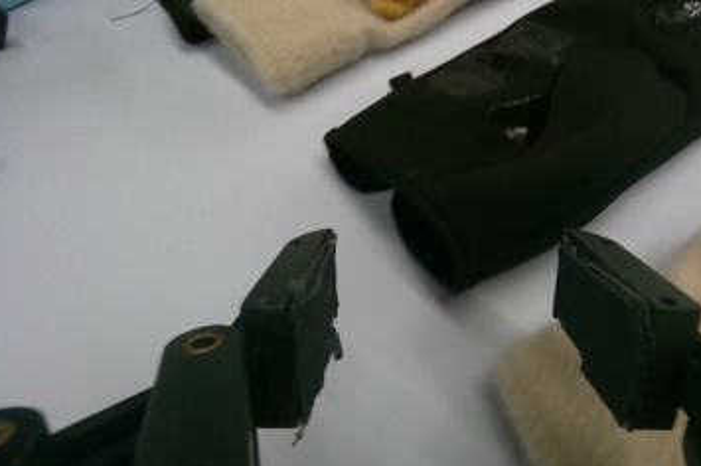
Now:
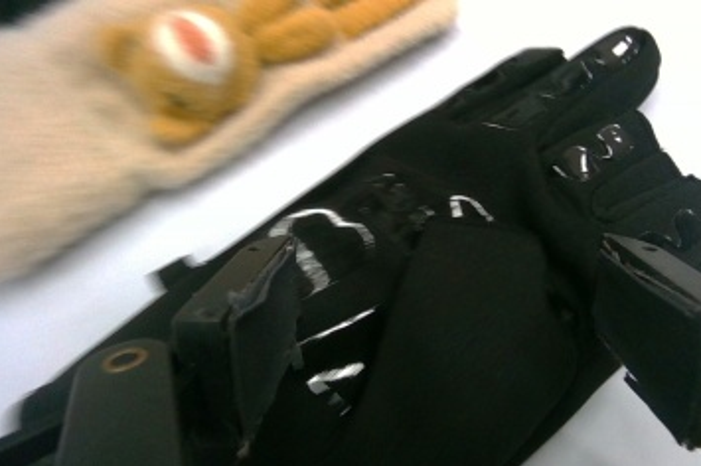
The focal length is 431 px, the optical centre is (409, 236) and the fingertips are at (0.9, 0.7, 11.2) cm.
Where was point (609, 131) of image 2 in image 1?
[692, 5]
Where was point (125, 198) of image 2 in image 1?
[359, 48]
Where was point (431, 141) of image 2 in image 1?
[564, 14]
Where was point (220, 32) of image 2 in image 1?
out of view
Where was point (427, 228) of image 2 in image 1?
[570, 56]
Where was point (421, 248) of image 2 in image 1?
[568, 62]
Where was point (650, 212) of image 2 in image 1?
out of view
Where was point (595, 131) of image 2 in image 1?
[682, 3]
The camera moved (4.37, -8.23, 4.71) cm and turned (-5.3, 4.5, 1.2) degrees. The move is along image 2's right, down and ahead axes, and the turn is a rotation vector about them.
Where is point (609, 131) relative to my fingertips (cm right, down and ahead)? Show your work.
Match in image 1: (692, 5)
Lens distortion: small
Corrected for the turn = (692, 5) rotated by (5.3, -4.5, -1.2) degrees = (654, -42)
Shift in y = -42 - 131 = -173 px
Pixels from centre = -42 - 236 = -278 px
Depth = (focal length × move down - pixels from centre × move ahead) / shift = (431 × (-8.23) - (-278) × 4.71) / (-173) = (-3547.13 - (-1309.38)) / (-173) = -2237.75 / (-173) = 12.9 cm
Right of the camera = (x - centre x) × depth / focal length = (609 - 409) × 12.9 / 431 = 6.0 cm
Down from the camera = (y - centre y) × depth / focal length = (131 - 236) × 12.9 / 431 = -3.1 cm
From the fingertips = (right, down, depth) - fingertips = (6.0, -3.1, 12.9) - (0.9, 0.7, 11.2) = (5.1, -3.8, 1.7) cm
If I closed now, would that point be between the fingertips? no
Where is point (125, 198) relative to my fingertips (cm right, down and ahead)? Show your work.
Match in image 1: (359, 48)
Lens distortion: small
Corrected for the turn = (359, 48) rotated by (5.3, -4.5, -1.2) degrees = (316, -3)
Shift in y = -3 - 198 = -201 px
Pixels from centre = -3 - 236 = -239 px
Depth = (focal length × move down - pixels from centre × move ahead) / shift = (431 × (-8.23) - (-239) × 4.71) / (-201) = (-3547.13 - (-1125.69)) / (-201) = -2421.44 / (-201) = 12.0 cm
Right of the camera = (x - centre x) × depth / focal length = (125 - 409) × 12.0 / 431 = -7.9 cm
Down from the camera = (y - centre y) × depth / focal length = (198 - 236) × 12.0 / 431 = -1.1 cm
From the fingertips = (right, down, depth) - fingertips = (-7.9, -1.1, 12.0) - (0.9, 0.7, 11.2) = (-8.8, -1.8, 0.8) cm
If I closed now, would that point be between the fingertips? no
